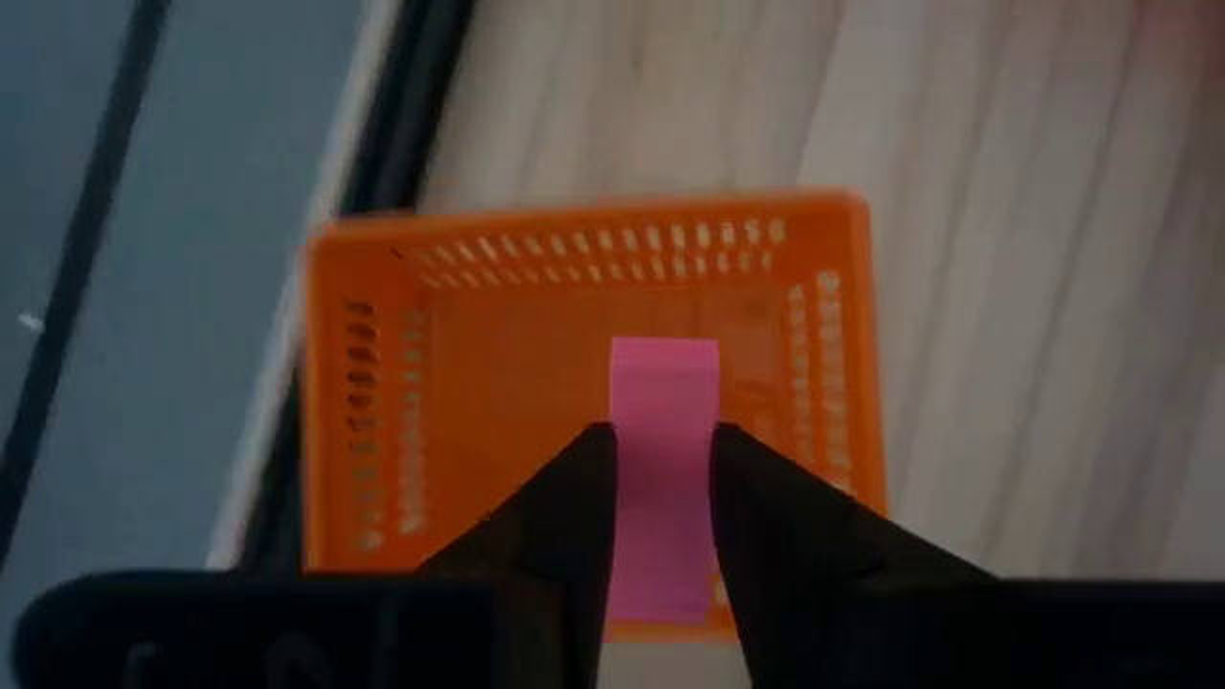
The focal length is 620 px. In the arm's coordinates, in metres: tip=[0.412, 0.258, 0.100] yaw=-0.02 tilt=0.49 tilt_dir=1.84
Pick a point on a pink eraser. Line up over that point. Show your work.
Pink eraser: at (665, 460)
Where the gripper would land: (674, 458)
Offset right in the image: about -0.001 m
Offset up in the image: about 0.000 m
Image right, in the arm's axes = (cos(yaw), sin(yaw)) = (cos(-0.02), sin(-0.02)) = (1.000, -0.020)
Image up, in the arm's axes = (-sin(yaw), cos(yaw)) = (0.020, 1.000)
Move = offset right * image right + offset up * image up = -0.001 * (1.000, -0.020) + 0.000 * (0.020, 1.000) = (-0.001, 0.000) m
Goal = tip + move = (0.412, 0.258) + (-0.001, 0.000) = (0.411, 0.258) m
Distance to move = sqrt((-0.001)^2 + 0.000^2) = 0.001 m
Lined up already (within 0.02 m)? 0.001 < 0.02, so yes
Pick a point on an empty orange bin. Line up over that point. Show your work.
Empty orange bin: at (366, 385)
Where the gripper would land: (674, 458)
Offset right in the image: about -0.098 m
Offset up in the image: about 0.018 m
Image right, in the arm's axes = (cos(yaw), sin(yaw)) = (cos(-0.02), sin(-0.02)) = (1.000, -0.020)
Image up, in the arm's axes = (-sin(yaw), cos(yaw)) = (0.020, 1.000)
Move = offset right * image right + offset up * image up = -0.098 * (1.000, -0.020) + 0.018 * (0.020, 1.000) = (-0.098, 0.020) m
Goal = tip + move = (0.412, 0.258) + (-0.098, 0.020) = (0.314, 0.278) m
Distance to move = sqrt((-0.098)^2 + 0.020^2) = 0.100 m
Lined up already (within 0.02 m)? 0.100 >= 0.02, so no
